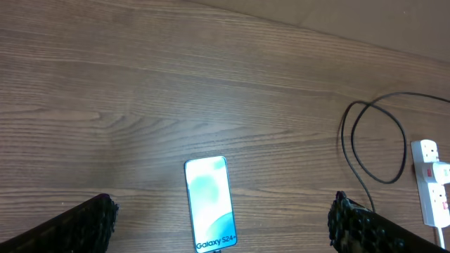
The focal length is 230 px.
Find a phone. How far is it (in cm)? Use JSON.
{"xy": [214, 234], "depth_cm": 39.5}
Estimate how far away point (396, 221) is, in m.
0.53
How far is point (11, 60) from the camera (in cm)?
36.1
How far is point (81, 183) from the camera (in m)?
0.36
